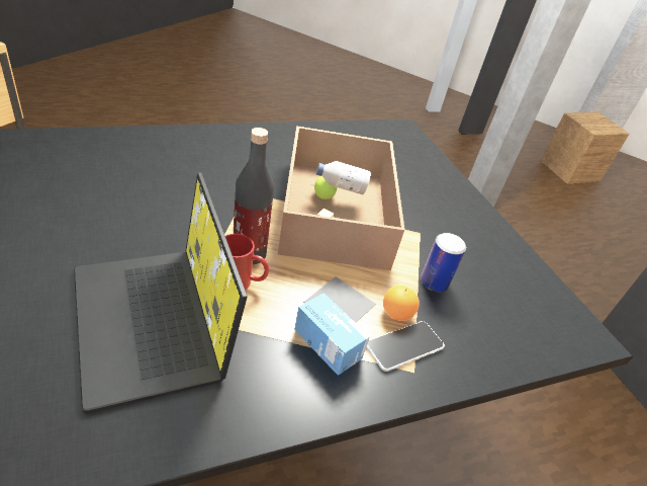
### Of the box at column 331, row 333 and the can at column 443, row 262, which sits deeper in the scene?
the can

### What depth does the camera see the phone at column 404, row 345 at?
roughly 97.9 cm

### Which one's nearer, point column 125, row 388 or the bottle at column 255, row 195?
point column 125, row 388

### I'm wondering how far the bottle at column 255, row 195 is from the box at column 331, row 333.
roughly 30.0 cm

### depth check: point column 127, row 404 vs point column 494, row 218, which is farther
point column 494, row 218

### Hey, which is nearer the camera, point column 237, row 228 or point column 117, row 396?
point column 117, row 396

